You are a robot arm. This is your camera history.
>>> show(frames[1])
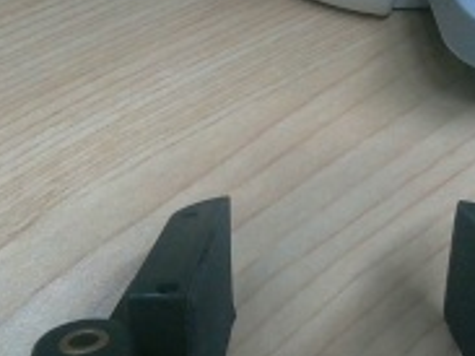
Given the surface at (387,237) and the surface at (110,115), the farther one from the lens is the surface at (110,115).
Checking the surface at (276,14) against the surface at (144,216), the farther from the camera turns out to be the surface at (276,14).
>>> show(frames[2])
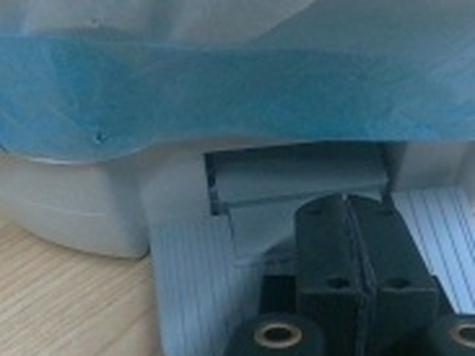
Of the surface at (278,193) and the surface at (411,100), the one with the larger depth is the surface at (278,193).
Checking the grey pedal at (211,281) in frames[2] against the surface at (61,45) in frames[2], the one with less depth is the surface at (61,45) in frames[2].
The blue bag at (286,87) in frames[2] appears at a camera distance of 8.2 cm.
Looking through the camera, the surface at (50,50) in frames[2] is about 7.1 cm away.
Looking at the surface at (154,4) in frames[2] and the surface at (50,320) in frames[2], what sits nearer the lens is the surface at (154,4) in frames[2].
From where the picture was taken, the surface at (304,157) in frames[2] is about 12.2 cm away.
